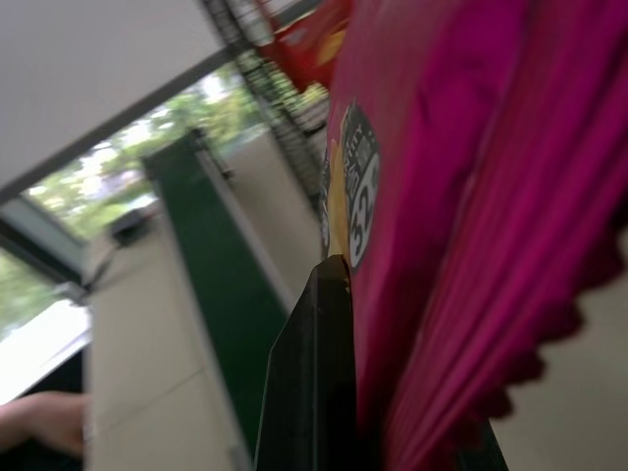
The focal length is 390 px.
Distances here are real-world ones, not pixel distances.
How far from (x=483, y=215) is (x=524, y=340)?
18 mm

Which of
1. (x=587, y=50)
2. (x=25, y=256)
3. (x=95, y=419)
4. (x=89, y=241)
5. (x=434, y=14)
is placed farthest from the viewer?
(x=25, y=256)

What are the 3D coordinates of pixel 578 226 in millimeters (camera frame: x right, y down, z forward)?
(31, -1, 45)

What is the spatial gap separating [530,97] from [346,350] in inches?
1.80

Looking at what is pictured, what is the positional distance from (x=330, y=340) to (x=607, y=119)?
0.05 m

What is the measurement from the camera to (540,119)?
47mm

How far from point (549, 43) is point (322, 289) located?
2.01 inches

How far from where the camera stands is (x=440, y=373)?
58 mm

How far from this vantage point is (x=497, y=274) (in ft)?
0.17

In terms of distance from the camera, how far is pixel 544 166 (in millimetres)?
46

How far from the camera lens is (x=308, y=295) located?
0.07 m

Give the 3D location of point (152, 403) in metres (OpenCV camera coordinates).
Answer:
(-0.172, 0.178, 0.408)

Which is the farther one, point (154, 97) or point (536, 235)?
point (154, 97)

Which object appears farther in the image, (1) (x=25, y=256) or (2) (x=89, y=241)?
(1) (x=25, y=256)

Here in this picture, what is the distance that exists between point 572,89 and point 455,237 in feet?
0.08

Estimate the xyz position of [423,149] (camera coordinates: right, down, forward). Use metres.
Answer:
(0.018, -0.014, 0.062)

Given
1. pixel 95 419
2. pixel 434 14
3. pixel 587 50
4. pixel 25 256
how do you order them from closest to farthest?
1. pixel 587 50
2. pixel 434 14
3. pixel 95 419
4. pixel 25 256

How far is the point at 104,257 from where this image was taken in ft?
1.99

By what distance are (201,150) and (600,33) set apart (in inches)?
20.98

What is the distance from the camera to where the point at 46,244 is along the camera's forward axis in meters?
0.91

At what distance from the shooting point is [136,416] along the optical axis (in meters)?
0.41

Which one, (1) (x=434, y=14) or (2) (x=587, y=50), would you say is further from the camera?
(1) (x=434, y=14)

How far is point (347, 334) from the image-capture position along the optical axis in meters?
0.07
